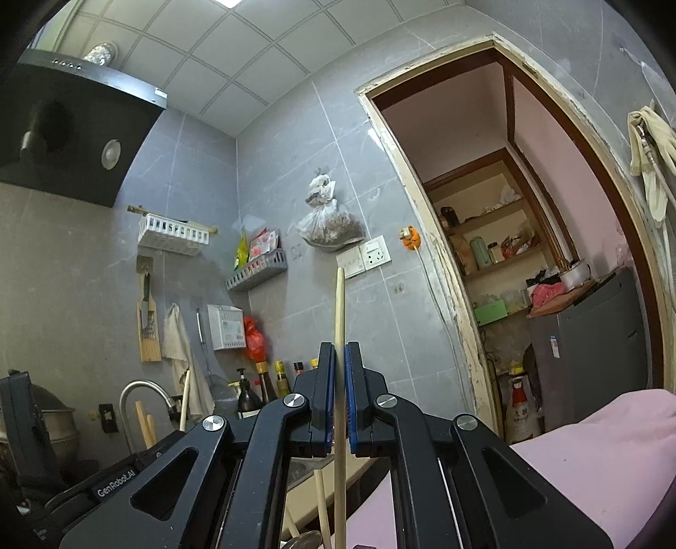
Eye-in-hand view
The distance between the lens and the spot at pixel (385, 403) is 7.7 cm.
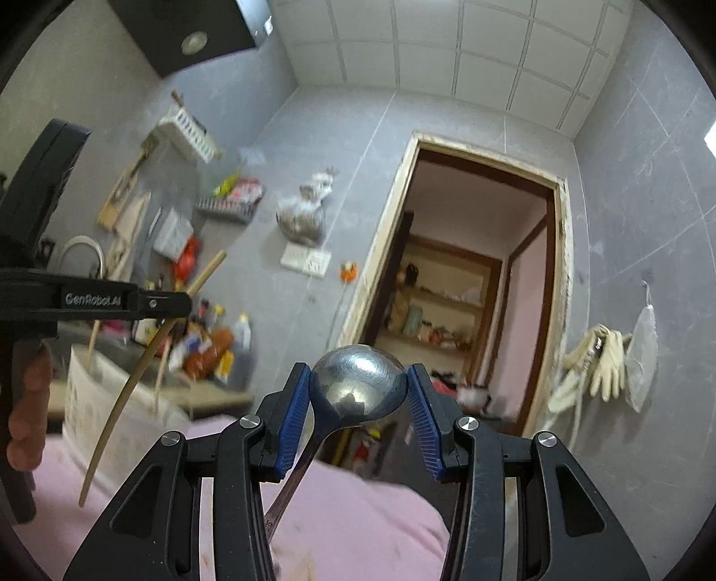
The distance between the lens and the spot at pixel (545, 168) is 92.1 cm.
